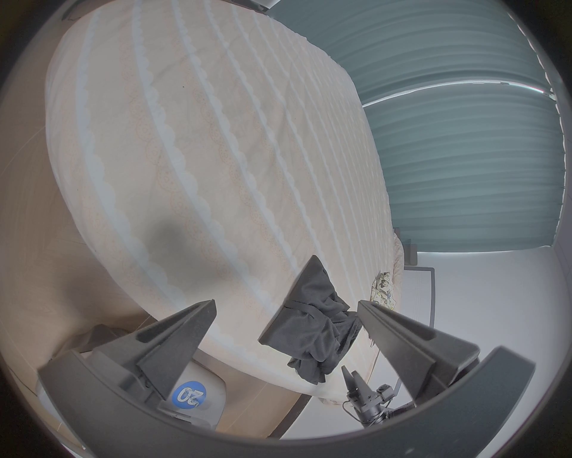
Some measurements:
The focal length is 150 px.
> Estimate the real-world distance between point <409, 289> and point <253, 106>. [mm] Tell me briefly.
That's roughly 1873 mm.
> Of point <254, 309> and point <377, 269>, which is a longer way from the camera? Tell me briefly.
Point <377, 269> sits farther back.
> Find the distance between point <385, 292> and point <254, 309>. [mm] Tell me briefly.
About 726 mm apart.
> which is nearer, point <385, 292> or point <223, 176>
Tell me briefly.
Point <223, 176> sits closer.
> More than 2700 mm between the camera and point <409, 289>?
Nope
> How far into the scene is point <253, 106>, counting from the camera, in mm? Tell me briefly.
Somewhere near 199 mm.
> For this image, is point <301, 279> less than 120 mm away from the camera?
Nope
